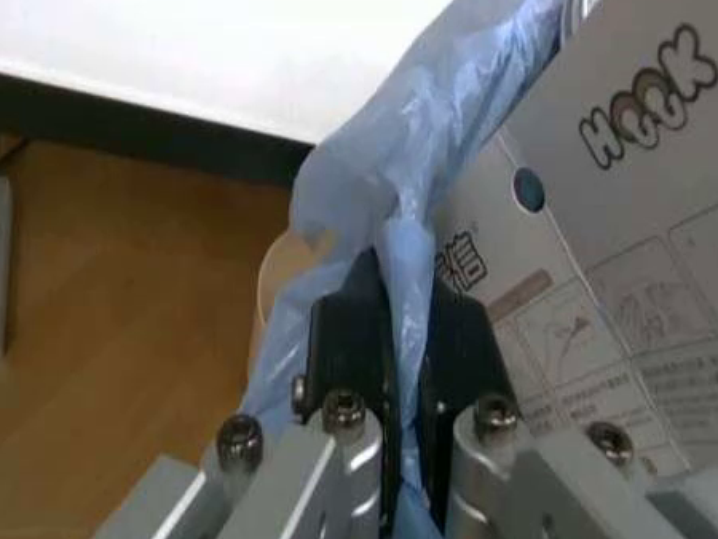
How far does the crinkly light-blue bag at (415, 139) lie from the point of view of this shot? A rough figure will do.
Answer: Roughly 13 cm
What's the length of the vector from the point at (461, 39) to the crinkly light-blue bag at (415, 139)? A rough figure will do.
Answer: Roughly 3 cm
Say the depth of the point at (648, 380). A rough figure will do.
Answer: Roughly 11 cm
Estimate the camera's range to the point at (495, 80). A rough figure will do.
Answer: Roughly 13 cm
